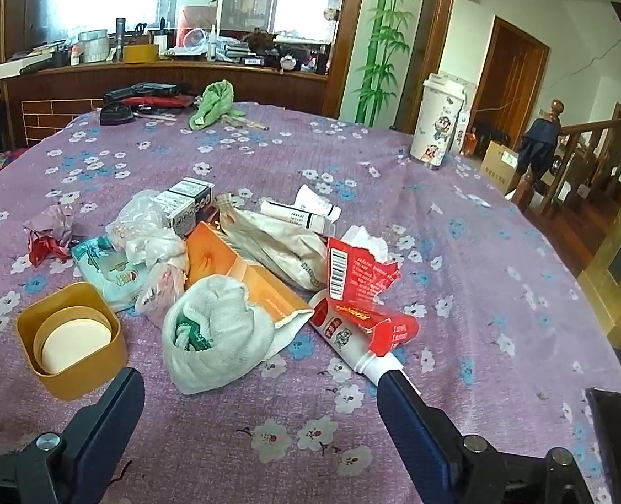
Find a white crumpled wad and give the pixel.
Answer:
(220, 332)

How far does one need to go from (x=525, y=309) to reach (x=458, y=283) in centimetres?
10.2

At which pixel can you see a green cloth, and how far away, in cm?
(214, 101), 59.0 cm

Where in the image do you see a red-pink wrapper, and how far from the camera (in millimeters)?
(49, 236), 219 millimeters

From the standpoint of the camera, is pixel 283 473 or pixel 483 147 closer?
pixel 283 473

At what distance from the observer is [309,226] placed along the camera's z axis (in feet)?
0.820

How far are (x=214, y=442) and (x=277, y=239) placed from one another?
14.4 centimetres

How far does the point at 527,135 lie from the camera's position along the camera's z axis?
235.0 cm

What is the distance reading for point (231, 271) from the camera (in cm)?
22.2

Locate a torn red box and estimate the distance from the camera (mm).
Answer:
[363, 275], 238 mm

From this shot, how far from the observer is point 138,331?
20.5cm

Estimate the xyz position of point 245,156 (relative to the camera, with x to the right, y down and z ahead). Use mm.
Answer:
(-92, -141, 477)

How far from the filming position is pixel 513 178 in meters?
2.905

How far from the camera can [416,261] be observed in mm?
343

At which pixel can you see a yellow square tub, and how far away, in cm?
(71, 338), 18.0 cm

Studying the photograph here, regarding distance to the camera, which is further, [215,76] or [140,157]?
[215,76]

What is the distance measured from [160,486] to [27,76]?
132.6 cm

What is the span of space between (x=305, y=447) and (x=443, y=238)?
0.305 meters

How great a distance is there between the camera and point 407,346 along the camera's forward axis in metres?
0.249

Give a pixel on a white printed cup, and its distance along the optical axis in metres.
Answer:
(438, 126), 0.593 metres

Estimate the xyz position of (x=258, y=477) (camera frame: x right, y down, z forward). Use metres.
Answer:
(-0.024, 0.120, 0.149)

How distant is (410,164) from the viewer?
0.605 m

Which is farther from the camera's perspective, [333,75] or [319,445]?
[333,75]
